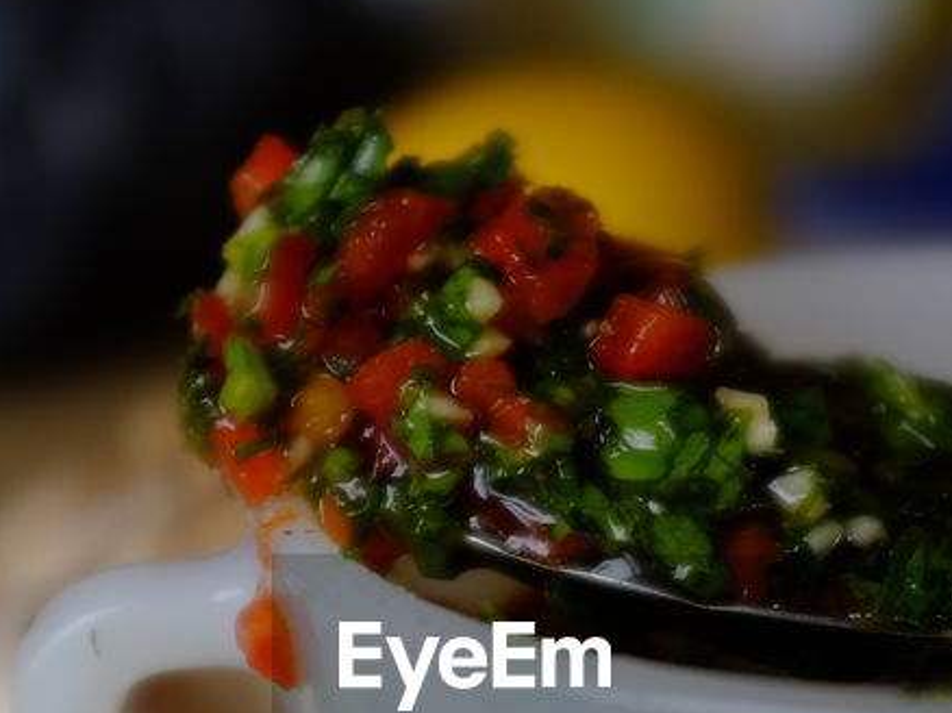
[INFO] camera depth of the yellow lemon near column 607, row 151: 46.4 cm
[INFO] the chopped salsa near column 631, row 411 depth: 25.7 cm
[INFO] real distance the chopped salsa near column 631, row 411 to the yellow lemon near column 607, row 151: 21.1 cm
